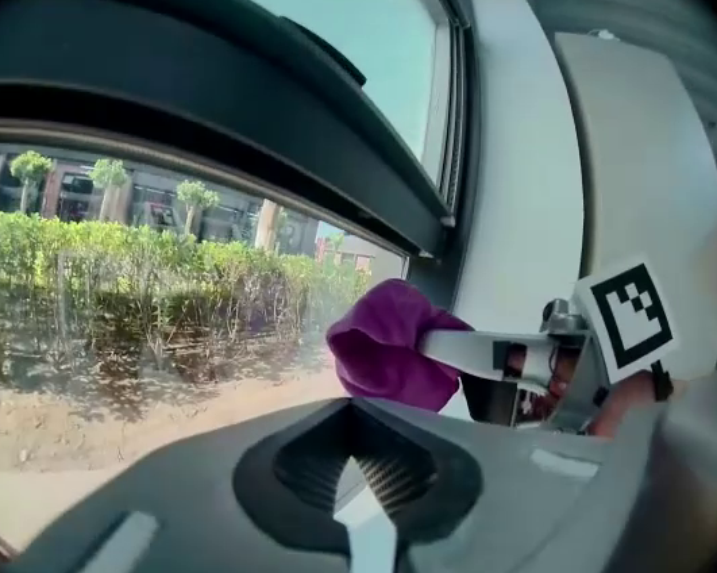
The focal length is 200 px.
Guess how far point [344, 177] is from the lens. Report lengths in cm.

19.6 centimetres

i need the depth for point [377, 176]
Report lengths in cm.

23.0 centimetres

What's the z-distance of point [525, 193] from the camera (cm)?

40.0 centimetres

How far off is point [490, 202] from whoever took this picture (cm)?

44.1 centimetres

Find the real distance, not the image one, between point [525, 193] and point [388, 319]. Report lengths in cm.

51.9 centimetres

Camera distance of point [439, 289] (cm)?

44.8 centimetres

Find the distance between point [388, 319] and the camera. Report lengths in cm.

15.7 centimetres

